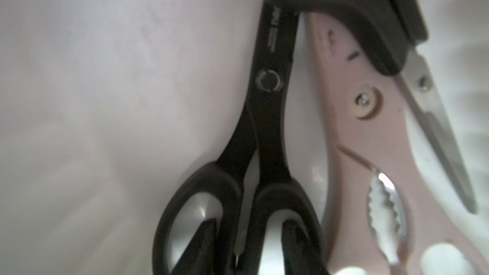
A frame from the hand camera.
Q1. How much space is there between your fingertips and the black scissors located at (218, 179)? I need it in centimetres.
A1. 3 cm

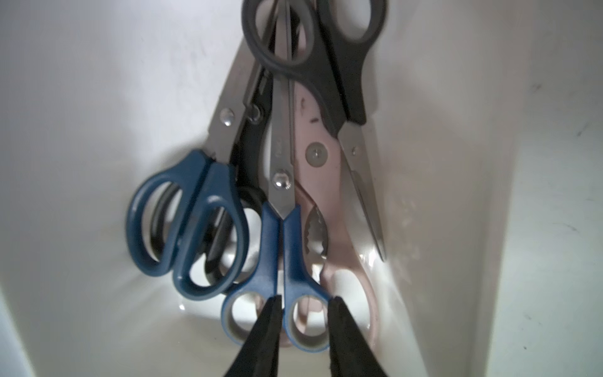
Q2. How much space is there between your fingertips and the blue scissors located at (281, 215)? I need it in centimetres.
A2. 4 cm

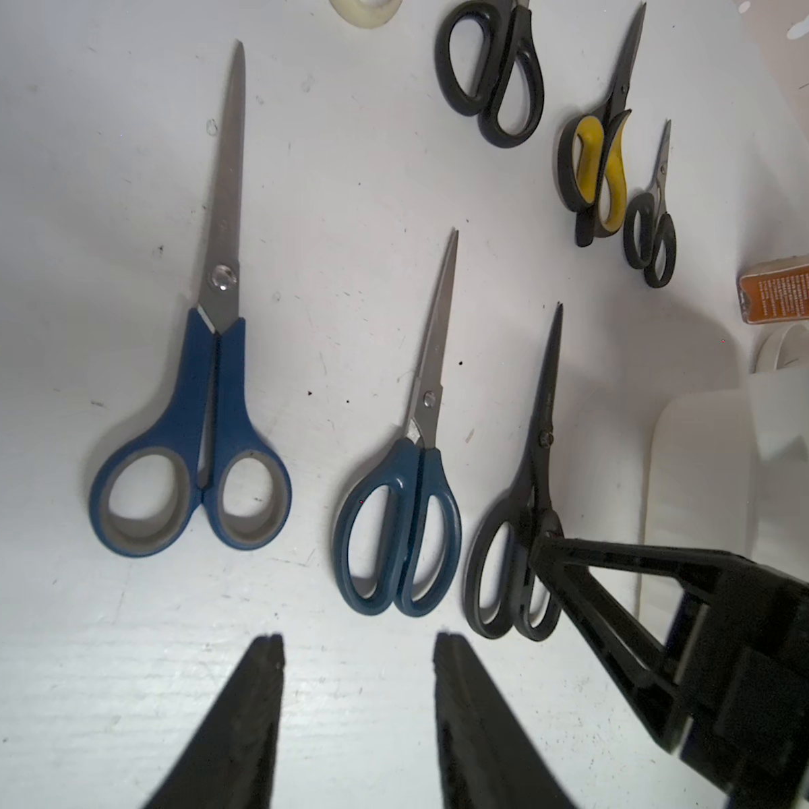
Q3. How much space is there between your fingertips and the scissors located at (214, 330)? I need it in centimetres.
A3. 11 cm

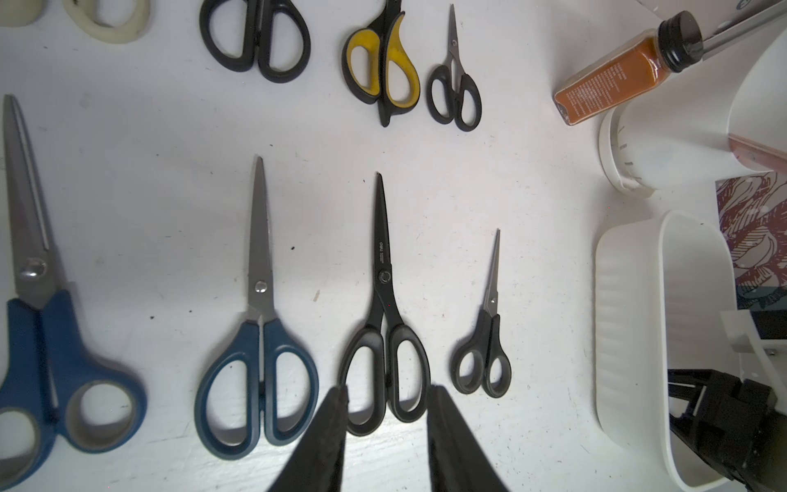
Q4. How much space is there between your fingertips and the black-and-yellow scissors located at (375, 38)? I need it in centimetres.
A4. 24 cm

